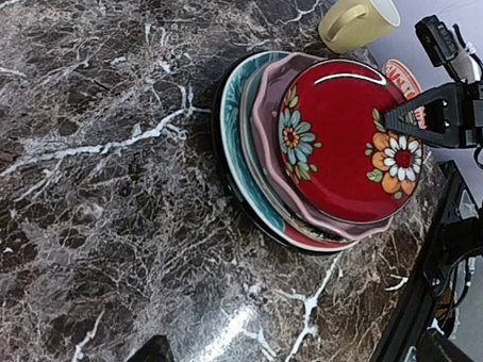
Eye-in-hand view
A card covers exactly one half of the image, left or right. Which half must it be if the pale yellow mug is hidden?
Right.

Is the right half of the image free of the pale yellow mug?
No.

